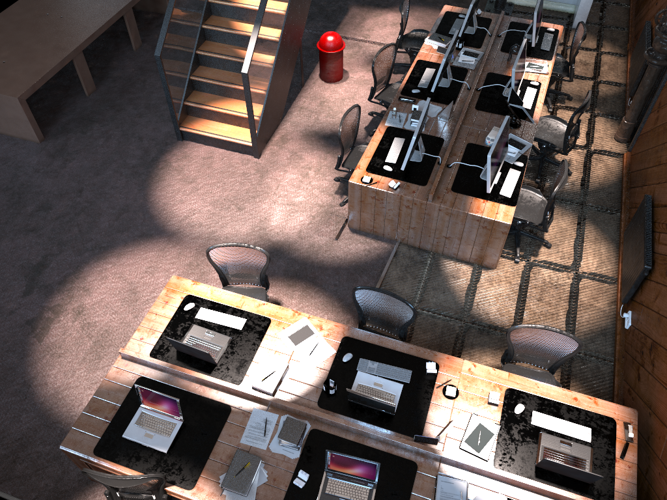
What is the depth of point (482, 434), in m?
4.33
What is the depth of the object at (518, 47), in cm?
754.9
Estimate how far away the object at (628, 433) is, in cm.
437.7
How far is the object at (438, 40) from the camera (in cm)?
795.9
